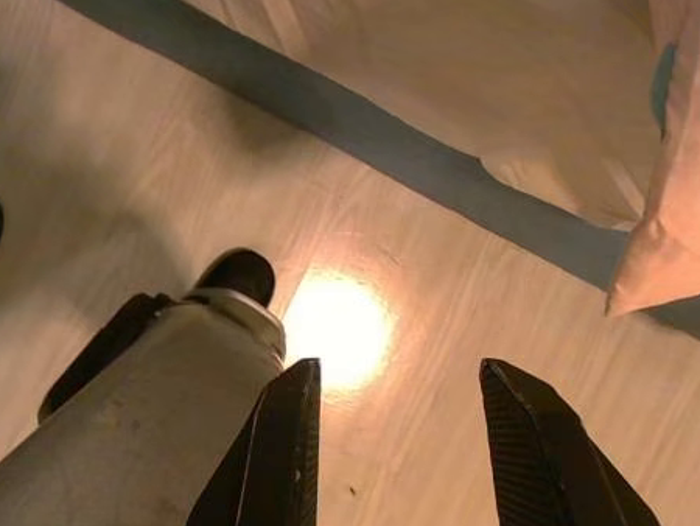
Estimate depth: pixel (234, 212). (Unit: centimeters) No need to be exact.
Roughly 62 cm
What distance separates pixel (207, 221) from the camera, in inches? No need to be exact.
Roughly 24 in
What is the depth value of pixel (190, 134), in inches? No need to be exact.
Roughly 24 in
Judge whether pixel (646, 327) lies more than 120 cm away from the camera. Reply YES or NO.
NO
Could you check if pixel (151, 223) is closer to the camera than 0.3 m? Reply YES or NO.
NO
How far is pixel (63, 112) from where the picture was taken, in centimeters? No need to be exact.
Roughly 59 cm
